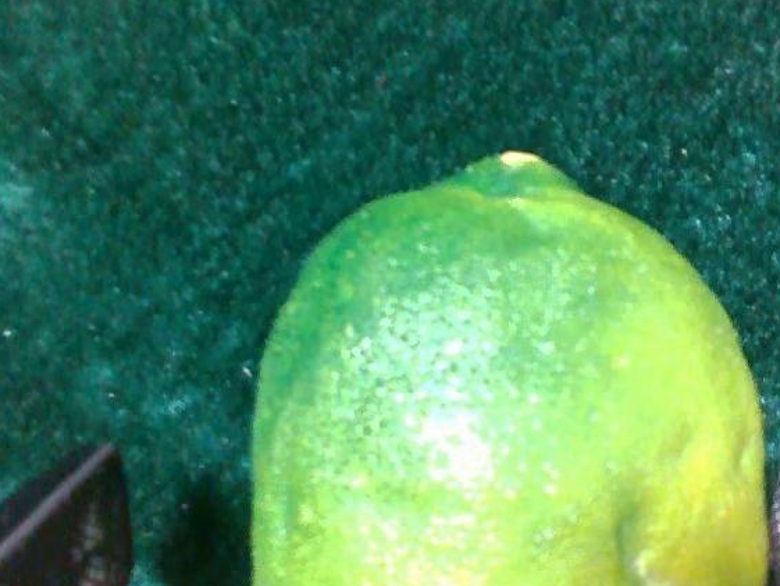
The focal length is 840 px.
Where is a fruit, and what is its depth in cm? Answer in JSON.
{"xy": [508, 421], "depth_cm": 7.7}
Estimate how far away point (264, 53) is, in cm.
14.1
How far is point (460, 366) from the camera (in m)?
0.079
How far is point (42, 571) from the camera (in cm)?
8.4
